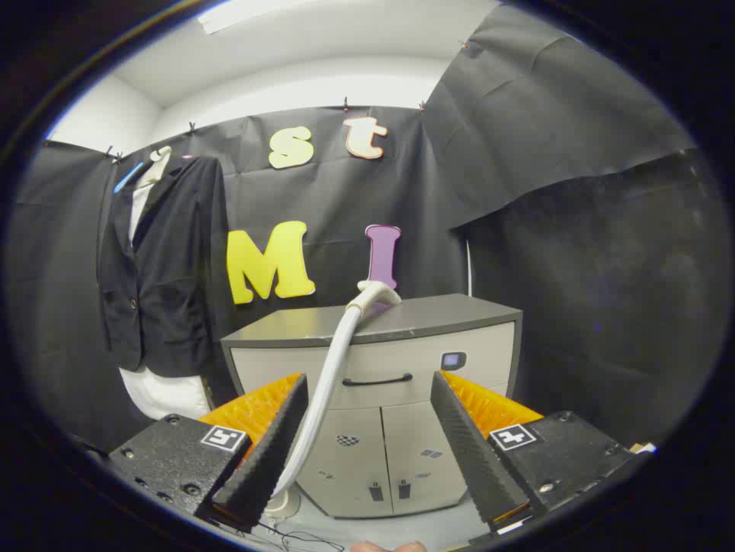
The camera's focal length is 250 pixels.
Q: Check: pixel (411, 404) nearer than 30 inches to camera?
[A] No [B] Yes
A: B
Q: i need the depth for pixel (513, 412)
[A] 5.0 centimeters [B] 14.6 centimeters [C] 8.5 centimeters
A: C
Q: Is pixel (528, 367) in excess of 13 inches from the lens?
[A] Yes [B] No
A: A
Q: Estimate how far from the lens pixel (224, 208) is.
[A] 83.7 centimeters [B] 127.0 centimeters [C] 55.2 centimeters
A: C
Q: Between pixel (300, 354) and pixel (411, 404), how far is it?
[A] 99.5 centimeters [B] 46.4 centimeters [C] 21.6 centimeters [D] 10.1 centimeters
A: C
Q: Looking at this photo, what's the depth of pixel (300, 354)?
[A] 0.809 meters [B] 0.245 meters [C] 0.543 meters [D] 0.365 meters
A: D
